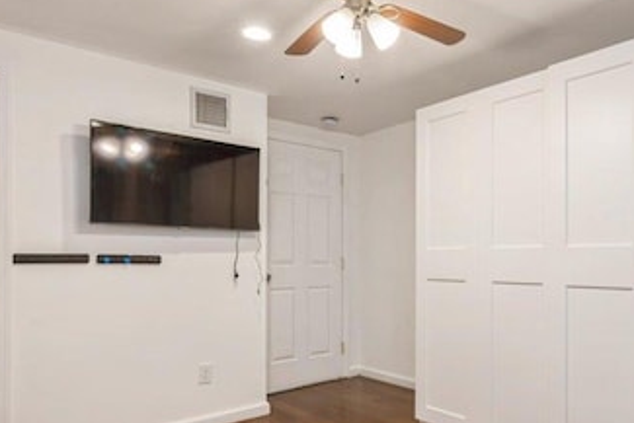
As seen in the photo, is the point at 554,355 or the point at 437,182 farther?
the point at 437,182

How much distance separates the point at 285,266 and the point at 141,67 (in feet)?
6.51

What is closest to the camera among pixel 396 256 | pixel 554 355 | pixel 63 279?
pixel 554 355

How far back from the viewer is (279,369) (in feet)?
15.2

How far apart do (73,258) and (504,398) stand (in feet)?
8.93

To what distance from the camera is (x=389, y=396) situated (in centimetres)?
429

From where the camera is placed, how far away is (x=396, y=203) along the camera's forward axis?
487cm

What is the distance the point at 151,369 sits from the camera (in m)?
3.53

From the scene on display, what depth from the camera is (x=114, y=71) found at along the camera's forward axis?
361cm

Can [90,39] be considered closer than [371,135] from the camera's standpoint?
Yes

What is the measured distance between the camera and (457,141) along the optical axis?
330cm

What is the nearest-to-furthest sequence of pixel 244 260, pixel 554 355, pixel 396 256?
1. pixel 554 355
2. pixel 244 260
3. pixel 396 256

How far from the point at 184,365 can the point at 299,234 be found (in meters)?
1.68

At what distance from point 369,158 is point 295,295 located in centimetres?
158

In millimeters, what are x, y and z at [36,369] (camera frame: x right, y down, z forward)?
(-1568, 934, 3197)

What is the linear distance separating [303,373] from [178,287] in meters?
1.69

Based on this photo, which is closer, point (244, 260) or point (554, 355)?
point (554, 355)

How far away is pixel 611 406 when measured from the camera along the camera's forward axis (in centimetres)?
225

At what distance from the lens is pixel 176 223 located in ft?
11.9

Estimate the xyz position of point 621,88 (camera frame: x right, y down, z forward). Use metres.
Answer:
(1.53, -0.62, 2.37)

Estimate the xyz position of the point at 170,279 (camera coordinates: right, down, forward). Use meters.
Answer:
(-0.95, 0.49, 3.66)

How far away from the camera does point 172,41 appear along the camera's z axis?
331 centimetres

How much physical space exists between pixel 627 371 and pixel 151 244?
3.00 m
